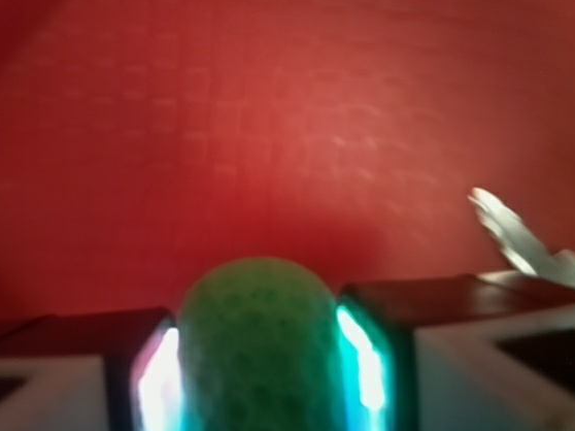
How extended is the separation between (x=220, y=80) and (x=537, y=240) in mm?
100

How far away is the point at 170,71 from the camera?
83mm

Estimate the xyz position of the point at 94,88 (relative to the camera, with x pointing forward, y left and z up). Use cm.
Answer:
(8.2, 5.0, 3.3)

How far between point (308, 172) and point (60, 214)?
0.068 m

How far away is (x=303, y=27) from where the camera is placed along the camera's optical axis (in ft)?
0.279

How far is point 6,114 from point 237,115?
0.204 ft

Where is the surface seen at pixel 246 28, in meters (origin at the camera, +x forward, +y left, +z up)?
(0.084, 0.010, 0.047)

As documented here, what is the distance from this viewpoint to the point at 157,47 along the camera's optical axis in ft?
0.269

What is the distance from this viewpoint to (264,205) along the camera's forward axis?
90 mm

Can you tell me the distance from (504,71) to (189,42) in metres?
0.084

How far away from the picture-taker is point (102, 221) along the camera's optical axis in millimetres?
87

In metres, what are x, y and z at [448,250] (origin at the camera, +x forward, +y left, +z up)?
(0.096, -0.045, -0.010)

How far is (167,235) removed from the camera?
0.089 metres

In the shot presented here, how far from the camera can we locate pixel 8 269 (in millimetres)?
85

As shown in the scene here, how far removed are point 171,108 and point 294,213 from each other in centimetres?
4.2

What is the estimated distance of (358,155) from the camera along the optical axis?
0.091 meters

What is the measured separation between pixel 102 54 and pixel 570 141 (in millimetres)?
131

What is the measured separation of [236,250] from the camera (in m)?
0.091
